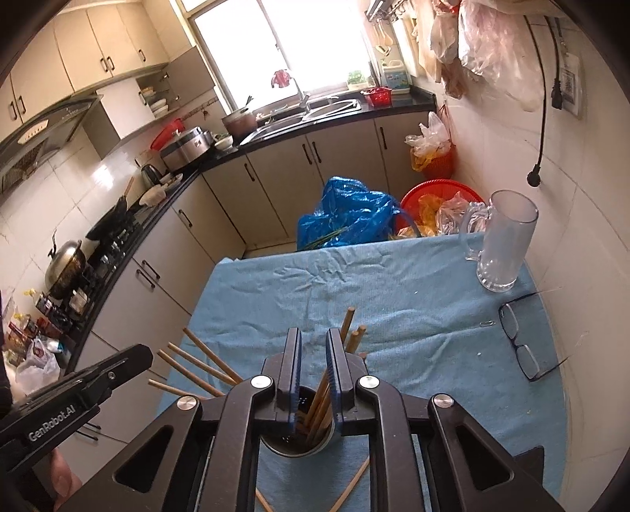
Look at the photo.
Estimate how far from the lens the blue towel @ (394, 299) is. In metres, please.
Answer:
0.383
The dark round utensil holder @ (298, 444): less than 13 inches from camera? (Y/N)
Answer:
Y
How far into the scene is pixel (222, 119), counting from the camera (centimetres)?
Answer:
138.2
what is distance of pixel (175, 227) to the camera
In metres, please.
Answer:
1.154
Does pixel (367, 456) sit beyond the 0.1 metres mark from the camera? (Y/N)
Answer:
Y
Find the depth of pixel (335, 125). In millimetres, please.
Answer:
1065
